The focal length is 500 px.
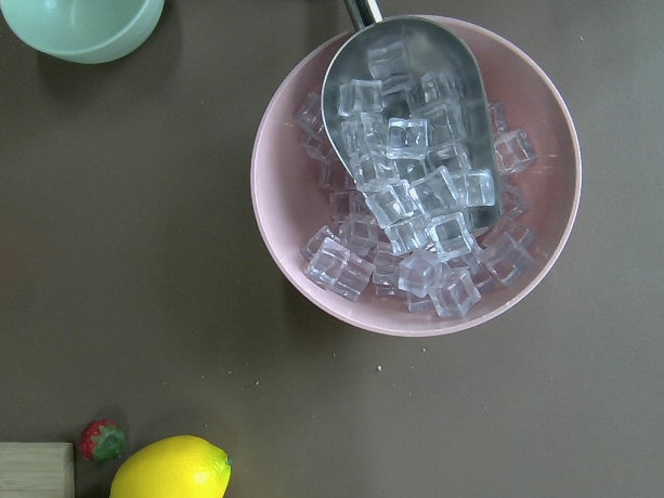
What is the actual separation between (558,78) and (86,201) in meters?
0.402

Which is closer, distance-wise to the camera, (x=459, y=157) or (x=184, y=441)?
(x=459, y=157)

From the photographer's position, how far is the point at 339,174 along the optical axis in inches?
14.83

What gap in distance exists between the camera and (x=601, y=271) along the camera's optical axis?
0.377m

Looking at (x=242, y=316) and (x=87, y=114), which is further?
(x=87, y=114)

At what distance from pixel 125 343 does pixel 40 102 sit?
0.229 metres

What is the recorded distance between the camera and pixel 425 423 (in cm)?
38.1

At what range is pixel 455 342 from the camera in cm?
38.4

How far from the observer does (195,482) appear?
34.5cm

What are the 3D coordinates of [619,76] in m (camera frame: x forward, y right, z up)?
(0.389, 0.223, 0.134)

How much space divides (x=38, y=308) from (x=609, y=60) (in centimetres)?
50.8

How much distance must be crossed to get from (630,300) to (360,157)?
233 mm

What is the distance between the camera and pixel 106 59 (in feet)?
1.313

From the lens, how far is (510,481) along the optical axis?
371 mm

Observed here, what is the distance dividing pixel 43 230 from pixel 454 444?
382 millimetres

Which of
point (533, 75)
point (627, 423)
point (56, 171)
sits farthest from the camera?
point (56, 171)

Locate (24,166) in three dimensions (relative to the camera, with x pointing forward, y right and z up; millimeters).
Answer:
(439, -271, 73)

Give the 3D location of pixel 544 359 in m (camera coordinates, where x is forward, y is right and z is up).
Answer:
(0.376, 0.159, -0.083)

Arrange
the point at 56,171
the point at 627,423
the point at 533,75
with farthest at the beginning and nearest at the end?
the point at 56,171
the point at 627,423
the point at 533,75

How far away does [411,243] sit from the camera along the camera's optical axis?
0.313 m

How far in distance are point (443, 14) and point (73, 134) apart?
0.331 metres

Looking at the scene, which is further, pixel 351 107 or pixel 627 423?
pixel 627 423

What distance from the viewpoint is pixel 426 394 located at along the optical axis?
383mm
